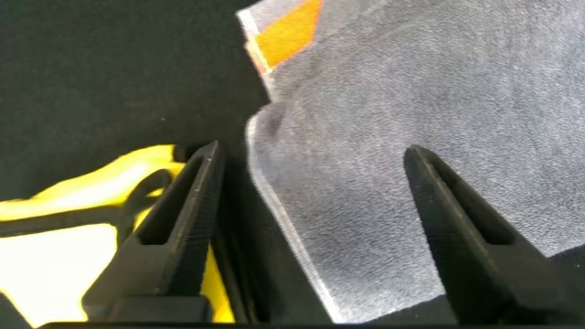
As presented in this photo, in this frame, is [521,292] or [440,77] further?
[440,77]

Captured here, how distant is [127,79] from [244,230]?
129 mm

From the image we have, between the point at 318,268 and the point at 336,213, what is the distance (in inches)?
1.46

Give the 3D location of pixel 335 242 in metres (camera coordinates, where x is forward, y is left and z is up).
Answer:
(0.184, -0.030, -0.049)

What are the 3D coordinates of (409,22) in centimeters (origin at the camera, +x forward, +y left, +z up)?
(16.2, -6.8, 7.8)

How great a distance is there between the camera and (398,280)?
0.18 meters

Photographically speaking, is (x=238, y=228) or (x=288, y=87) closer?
(x=288, y=87)

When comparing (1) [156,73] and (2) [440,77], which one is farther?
(1) [156,73]

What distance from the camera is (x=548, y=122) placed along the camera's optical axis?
6.53 inches

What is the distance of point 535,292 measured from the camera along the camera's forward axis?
62 millimetres

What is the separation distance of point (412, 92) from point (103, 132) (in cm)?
20.2

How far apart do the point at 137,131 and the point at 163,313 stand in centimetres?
16.5

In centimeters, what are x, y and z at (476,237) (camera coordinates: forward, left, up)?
(7.7, -5.0, -1.9)

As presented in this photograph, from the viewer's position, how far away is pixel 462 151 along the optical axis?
17.2 centimetres

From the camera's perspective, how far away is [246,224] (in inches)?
7.99

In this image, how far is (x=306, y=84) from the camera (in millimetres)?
176

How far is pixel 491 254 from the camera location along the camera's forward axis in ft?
0.23

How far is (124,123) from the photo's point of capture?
200mm

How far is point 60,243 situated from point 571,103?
0.30 meters

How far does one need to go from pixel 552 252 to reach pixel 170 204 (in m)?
0.22

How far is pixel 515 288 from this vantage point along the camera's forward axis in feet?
0.20
